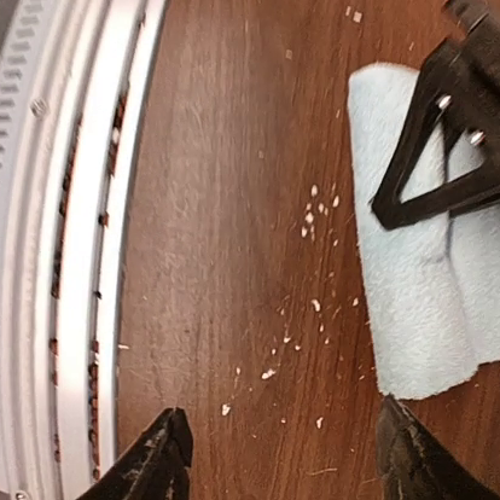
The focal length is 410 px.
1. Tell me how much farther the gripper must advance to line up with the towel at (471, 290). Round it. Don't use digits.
Ten centimetres.
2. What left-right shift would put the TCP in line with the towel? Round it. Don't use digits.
Right ten centimetres.
